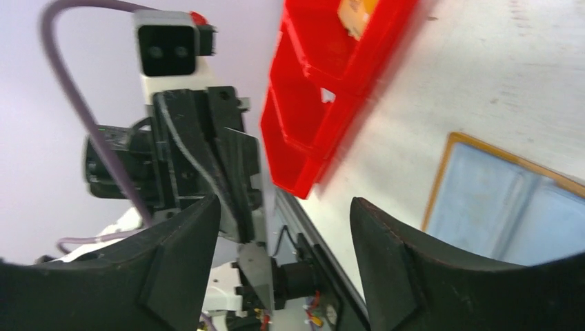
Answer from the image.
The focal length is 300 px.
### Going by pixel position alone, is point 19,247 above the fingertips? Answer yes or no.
No.

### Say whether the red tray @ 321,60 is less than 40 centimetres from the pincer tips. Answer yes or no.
Yes.

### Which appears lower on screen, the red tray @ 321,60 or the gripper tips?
The gripper tips.

